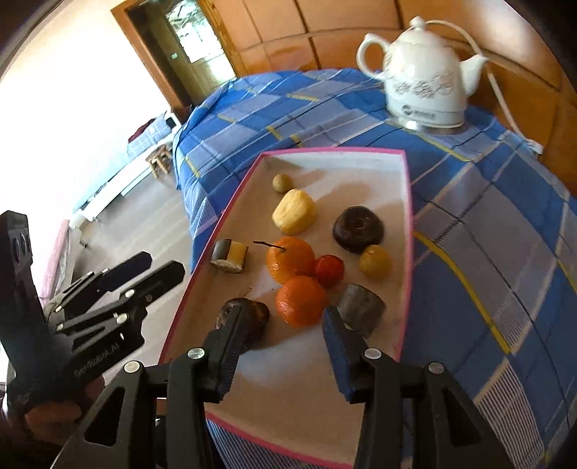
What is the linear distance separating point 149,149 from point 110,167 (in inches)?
22.58

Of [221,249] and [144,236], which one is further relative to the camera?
[144,236]

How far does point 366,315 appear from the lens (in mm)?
135

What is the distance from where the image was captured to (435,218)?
0.182 meters

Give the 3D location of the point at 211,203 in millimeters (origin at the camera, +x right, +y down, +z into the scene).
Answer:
(-96, -64, 278)

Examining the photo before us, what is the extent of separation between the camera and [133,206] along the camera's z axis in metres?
1.673

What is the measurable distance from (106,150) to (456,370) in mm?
2839

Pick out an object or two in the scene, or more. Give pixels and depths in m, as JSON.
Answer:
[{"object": "pink-rimmed tray", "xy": [408, 202], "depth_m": 0.171}, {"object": "grey roll", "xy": [362, 307], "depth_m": 0.136}, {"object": "stemmed orange", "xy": [290, 259], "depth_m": 0.173}, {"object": "loose orange", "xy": [301, 300], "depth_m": 0.151}, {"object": "red fruit", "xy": [328, 270], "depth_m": 0.171}, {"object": "dark fruit", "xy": [252, 315], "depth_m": 0.167}]

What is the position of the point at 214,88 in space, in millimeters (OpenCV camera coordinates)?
(-1292, -3013, 3141)

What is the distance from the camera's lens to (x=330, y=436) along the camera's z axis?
11.9 centimetres

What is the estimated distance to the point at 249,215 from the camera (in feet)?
0.854

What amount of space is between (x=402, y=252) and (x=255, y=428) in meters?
0.195

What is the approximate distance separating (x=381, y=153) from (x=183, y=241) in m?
1.150

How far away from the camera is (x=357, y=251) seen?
18.2cm

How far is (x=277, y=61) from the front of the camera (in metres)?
0.739

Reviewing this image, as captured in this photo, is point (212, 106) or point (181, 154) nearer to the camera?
point (181, 154)

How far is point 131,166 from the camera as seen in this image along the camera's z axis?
1.747 meters

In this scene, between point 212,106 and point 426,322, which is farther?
point 212,106
